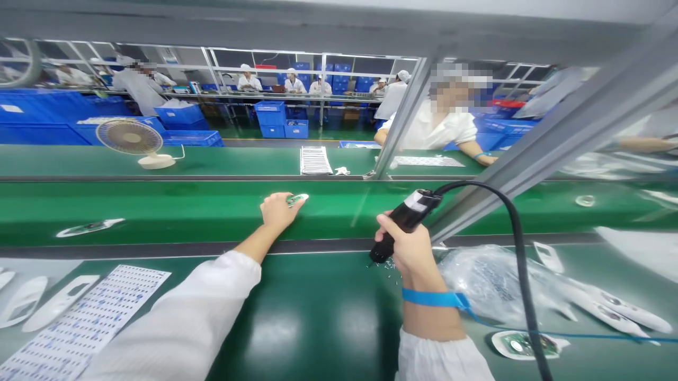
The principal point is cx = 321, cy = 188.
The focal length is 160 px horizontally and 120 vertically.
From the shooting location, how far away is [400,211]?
26.9 cm

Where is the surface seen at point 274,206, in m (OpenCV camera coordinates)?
(-0.125, 0.063, 0.433)

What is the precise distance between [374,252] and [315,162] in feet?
1.794

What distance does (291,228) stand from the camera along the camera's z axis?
1.526 feet

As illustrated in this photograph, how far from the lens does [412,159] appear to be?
0.841 m

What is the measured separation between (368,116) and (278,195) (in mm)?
5126

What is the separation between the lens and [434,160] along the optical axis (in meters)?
0.848

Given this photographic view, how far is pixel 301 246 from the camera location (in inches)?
14.66

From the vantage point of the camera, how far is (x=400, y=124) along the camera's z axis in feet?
1.526

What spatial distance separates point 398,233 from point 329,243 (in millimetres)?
182

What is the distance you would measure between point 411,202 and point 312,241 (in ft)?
0.854

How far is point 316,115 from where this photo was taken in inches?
181.47

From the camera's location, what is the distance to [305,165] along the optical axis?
70.9cm

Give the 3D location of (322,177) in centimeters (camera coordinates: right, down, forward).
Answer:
(0.2, -6.1, 66.0)

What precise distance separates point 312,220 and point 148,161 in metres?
0.756

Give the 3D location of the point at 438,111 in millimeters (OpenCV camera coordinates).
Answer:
(616, -541, 865)

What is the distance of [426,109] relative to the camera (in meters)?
0.850
